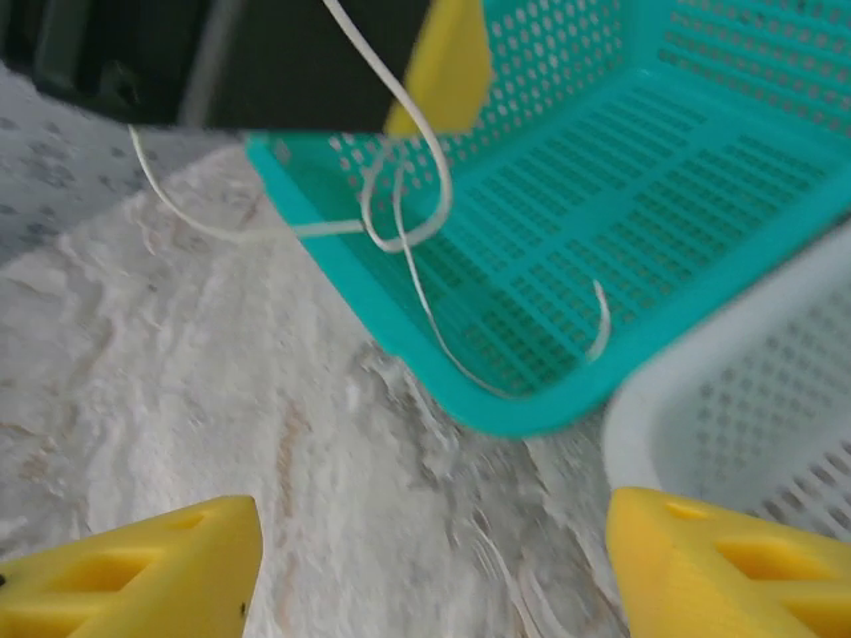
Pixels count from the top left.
> Is the teal plastic basket @ (657, 152) left or right of the robot hand?
right
> In the end effector frame, what up/down move lines me up with the teal plastic basket @ (657, 152)? Measure in centimeters.
up 2.3 centimeters
> How far are the fingers' ends from the white basket @ (734, 419)? Measure in centimeters.
around 15.6 centimeters
> Looking down the gripper's axis, how far ahead of the tips is the teal plastic basket @ (657, 152)? Measure in centimeters.
around 31.6 centimeters
